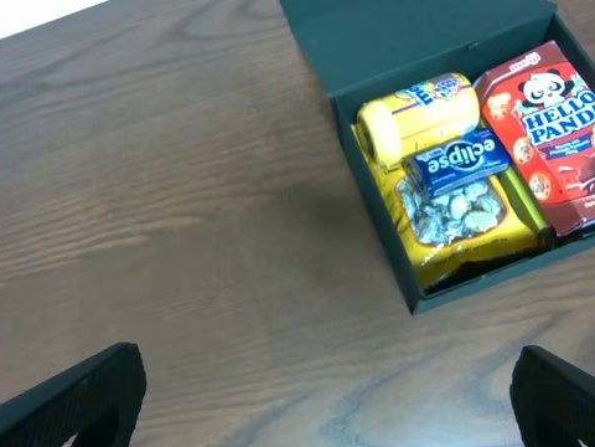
Tell me which of pixel (148, 65) and pixel (471, 90) sits nearer to the lens.
Looking at pixel (148, 65) and pixel (471, 90), what sits nearer the lens is pixel (471, 90).
depth of pixel (56, 400)
[centimeters]
From where the picture was taken, pixel (56, 400) is about 6.9 cm away.
farther from camera: pixel (348, 168) or pixel (476, 392)?
As for pixel (348, 168) and pixel (476, 392), the farther away is pixel (348, 168).
